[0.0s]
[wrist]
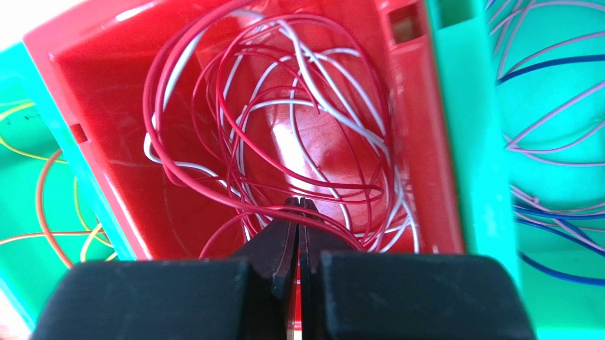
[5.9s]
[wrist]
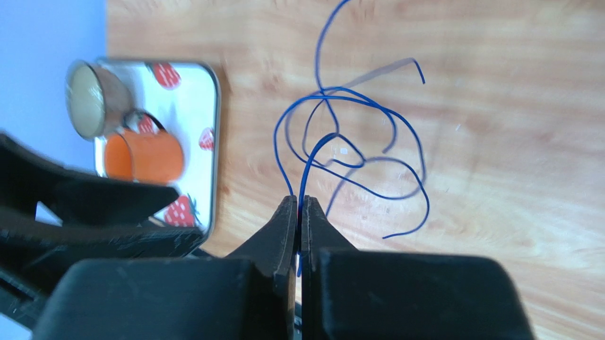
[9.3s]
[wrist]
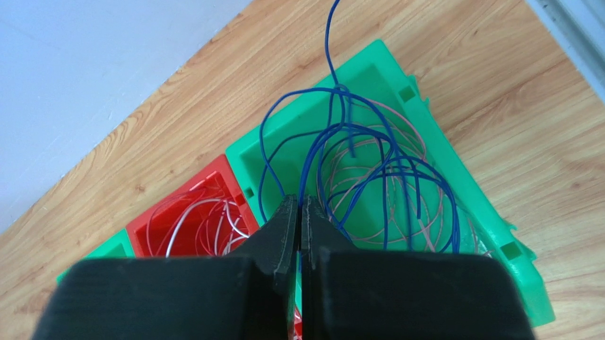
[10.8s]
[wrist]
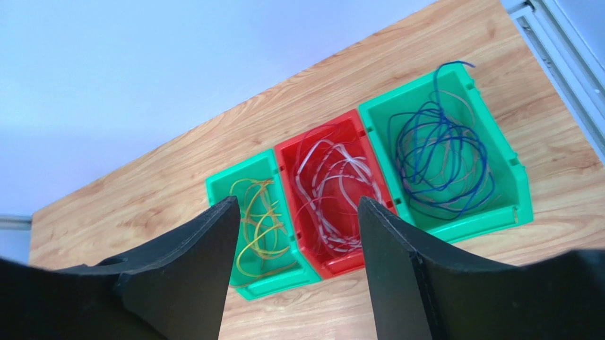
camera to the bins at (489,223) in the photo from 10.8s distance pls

31.6 centimeters

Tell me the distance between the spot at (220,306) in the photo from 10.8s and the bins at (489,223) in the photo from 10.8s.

30.5 centimeters

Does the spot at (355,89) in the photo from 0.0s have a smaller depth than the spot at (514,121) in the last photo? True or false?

true

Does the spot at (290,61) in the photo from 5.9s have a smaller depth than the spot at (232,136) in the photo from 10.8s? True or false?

true

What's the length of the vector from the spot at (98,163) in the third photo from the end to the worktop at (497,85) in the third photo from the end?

69.7 centimeters

